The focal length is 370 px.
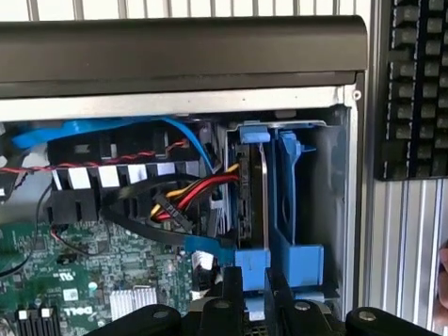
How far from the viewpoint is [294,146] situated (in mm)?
233

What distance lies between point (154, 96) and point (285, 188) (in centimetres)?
11.5

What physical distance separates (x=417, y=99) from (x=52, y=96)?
1.033 ft

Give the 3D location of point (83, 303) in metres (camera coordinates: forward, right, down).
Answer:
(0.362, -0.139, 0.134)

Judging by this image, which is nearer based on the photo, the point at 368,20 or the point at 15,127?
the point at 15,127

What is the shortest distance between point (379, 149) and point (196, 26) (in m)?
0.252

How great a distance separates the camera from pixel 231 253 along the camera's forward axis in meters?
0.174

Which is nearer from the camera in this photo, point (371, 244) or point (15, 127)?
point (15, 127)

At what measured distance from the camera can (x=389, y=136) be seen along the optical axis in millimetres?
355

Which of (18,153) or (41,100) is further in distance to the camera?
(18,153)

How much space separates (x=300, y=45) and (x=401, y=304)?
360 mm

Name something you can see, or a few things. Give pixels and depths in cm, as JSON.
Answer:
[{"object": "disk", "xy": [255, 195], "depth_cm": 22.2}]

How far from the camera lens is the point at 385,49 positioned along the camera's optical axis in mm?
354

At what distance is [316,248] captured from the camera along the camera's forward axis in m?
0.227

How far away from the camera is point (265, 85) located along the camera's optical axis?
0.194m

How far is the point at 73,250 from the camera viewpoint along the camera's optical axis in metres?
0.338

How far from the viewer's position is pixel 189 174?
0.827ft

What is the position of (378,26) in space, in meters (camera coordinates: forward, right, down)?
(0.359, 0.150, -0.138)
